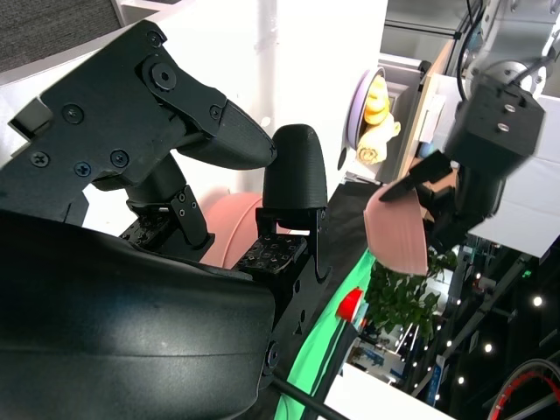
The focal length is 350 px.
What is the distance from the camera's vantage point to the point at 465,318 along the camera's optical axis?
4.663 m

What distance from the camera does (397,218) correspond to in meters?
0.388

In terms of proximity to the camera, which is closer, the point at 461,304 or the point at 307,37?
the point at 307,37

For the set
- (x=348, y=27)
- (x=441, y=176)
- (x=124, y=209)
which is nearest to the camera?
(x=124, y=209)

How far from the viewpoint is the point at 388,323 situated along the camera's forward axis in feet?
11.762

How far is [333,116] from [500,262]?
470.3 centimetres

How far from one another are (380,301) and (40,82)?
3.664 metres

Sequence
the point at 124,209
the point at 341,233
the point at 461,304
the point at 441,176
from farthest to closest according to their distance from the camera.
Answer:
the point at 461,304, the point at 341,233, the point at 441,176, the point at 124,209

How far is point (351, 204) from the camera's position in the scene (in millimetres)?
1088

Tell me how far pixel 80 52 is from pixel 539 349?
5131 millimetres

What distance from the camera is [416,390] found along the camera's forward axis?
465.9 cm

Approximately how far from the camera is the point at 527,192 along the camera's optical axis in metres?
1.956

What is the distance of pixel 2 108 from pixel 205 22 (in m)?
0.178

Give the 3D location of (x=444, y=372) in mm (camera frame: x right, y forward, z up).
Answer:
(2161, 4568, -2138)

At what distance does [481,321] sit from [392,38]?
13.658 ft

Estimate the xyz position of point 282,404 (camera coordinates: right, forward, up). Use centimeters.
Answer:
(0.0, 82.2, -46.1)

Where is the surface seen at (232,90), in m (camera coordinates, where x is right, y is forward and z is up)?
(-0.051, 0.354, 0.125)

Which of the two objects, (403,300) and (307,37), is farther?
(403,300)

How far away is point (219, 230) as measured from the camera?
0.350m

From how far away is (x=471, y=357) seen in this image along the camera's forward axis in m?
4.452

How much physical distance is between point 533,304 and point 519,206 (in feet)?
9.608

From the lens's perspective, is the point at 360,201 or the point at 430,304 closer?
the point at 360,201

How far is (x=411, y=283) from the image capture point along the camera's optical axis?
3.502 metres
